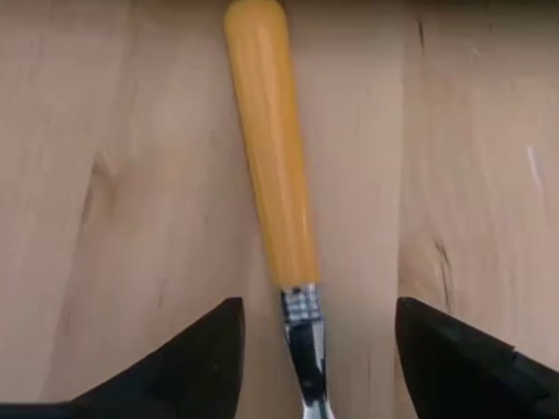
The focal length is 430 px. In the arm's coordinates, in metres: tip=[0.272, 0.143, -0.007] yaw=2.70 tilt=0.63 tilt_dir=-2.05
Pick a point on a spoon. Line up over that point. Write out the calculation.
Spoon: at (288, 225)
Spot straight below the gripper: (326, 312)
Offset right in the picture: about -0.010 m
Offset up in the picture: about 0.022 m
Picture right, in the arm's axes = (cos(yaw), sin(yaw)) = (cos(2.70), sin(2.70)) = (-0.904, 0.427)
Picture up, in the arm's axes = (-sin(yaw), cos(yaw)) = (-0.427, -0.904)
Move = offset right * picture right + offset up * picture up = -0.010 * (-0.904, 0.427) + 0.022 * (-0.427, -0.904) = (0.000, -0.024) m
Target = tip + move = (0.272, 0.143) + (0.000, -0.024) = (0.272, 0.119) m
Distance to move = sqrt(0.000^2 + (-0.024)^2) = 0.024 m
Lined up already (within 0.02 m)? 0.024 >= 0.02, so no
